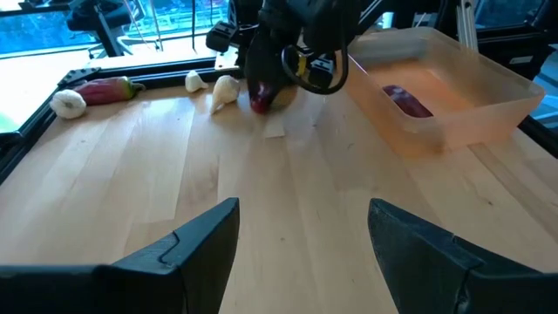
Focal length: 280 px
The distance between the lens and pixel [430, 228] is 7.7 cm.
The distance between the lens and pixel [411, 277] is 7.7 cm.
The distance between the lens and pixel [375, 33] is 52.7 cm.
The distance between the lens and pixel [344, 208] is 31.1 cm.
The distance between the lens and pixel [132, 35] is 247.9 cm.
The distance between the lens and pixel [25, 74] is 259.7 cm.
